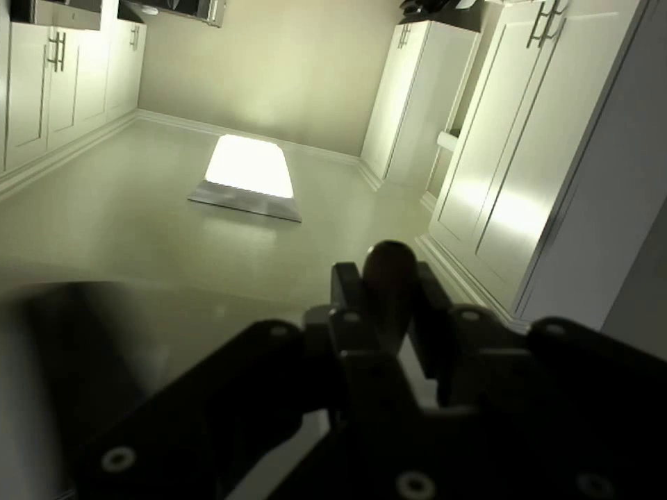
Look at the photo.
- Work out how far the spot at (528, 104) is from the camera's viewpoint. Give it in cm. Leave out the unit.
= 194.8
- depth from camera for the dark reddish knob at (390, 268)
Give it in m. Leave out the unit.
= 0.150
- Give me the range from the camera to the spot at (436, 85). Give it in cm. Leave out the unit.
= 359.9
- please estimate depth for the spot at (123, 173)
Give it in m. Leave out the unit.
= 2.470
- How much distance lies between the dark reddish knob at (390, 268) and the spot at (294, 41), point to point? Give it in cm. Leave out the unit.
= 431.4
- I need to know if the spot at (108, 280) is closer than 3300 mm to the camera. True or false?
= true
